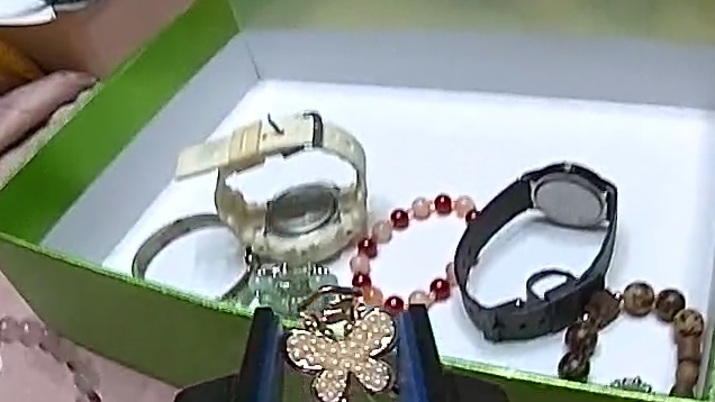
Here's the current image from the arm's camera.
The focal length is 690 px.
From the camera's spot, on which side of the black watch near (569, 195) should I tell someone to look for the cream watch near (313, 220), left or right? Answer: left
Would moving the cream watch near (313, 220) leftward in the camera view bring it horizontally closer to the black watch near (569, 195)? Answer: no
